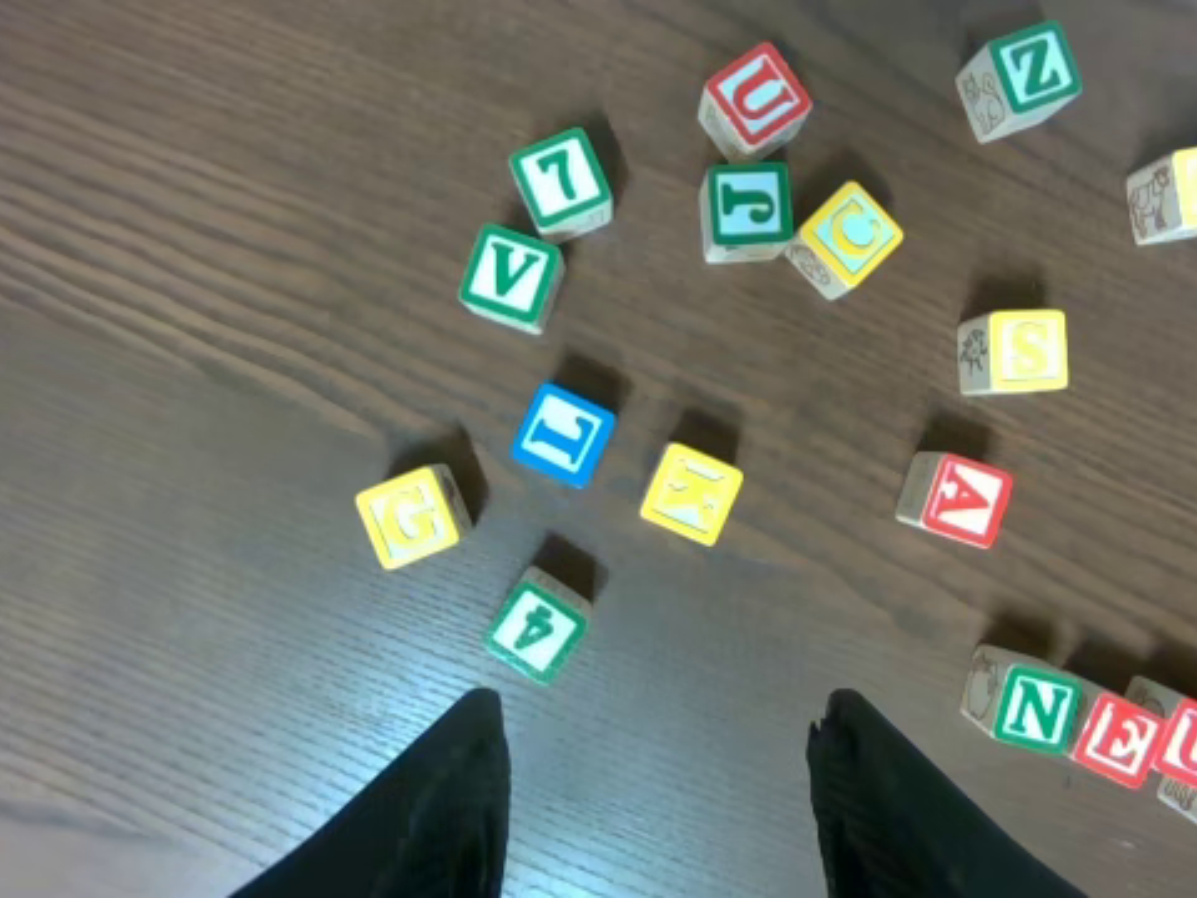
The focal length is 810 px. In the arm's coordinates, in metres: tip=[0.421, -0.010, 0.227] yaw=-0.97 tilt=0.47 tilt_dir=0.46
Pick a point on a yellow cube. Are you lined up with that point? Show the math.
Yellow cube: pixel (689, 500)
Spot straight below the gripper: (610, 539)
Error right in the picture ≈ 0.029 m
Error up in the picture ≈ 0.018 m
Picture right, in the arm's axes = (cos(yaw), sin(yaw)) = (cos(-0.97), sin(-0.97)) = (0.565, -0.825)
Picture up, in the arm's axes = (-sin(yaw), cos(yaw)) = (0.825, 0.565)
Move = error right × picture right + error up × picture up = 0.029 × (0.565, -0.825) + 0.018 × (0.825, 0.565) = (0.031, -0.014) m
Target = tip + move = (0.421, -0.010) + (0.031, -0.014) = (0.452, -0.024) m
Length of the move = √(0.031² + (-0.014)²) = 0.034 m
Lined up (within 0.02 m)? 0.034 ≥ 0.02, so no
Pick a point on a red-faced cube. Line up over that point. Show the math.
Red-faced cube: pixel (756, 103)
Spot straight below the gripper: (610, 539)
Error right in the picture ≈ 0.052 m
Error up in the picture ≈ 0.164 m
Picture right, in the arm's axes = (cos(yaw), sin(yaw)) = (cos(-0.97), sin(-0.97)) = (0.565, -0.825)
Picture up, in the arm's axes = (-sin(yaw), cos(yaw)) = (0.825, 0.565)
Move = error right × picture right + error up × picture up = 0.052 × (0.565, -0.825) + 0.164 × (0.825, 0.565) = (0.165, 0.050) m
Target = tip + move = (0.421, -0.010) + (0.165, 0.050) = (0.586, 0.040) m
Length of the move = √(0.165² + 0.050²) = 0.172 m
Lined up before moving (within 0.02 m)? 0.172 ≥ 0.02, so no
